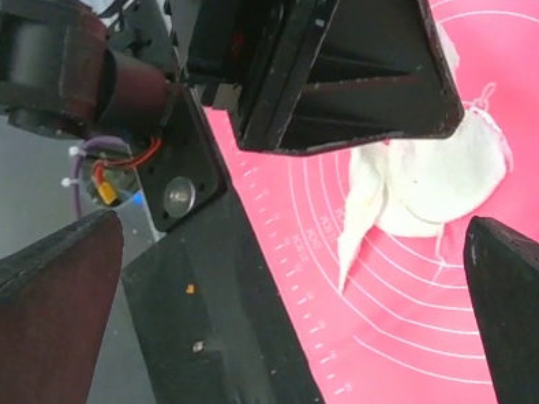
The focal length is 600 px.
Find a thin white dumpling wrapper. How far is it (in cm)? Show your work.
Location: (446, 174)
Opposite edges: (390, 195), (507, 145)
Apparent size = sqrt((507 - 390)**2 + (195 - 145)**2) = 127 px
Actual size ~ 7.0 cm
Distance = focal length * actual size / apparent size = 600 * 7.0 / 127 = 33.1 cm
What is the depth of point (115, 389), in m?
0.446
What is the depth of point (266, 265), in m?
0.394
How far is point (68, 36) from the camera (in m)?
0.360
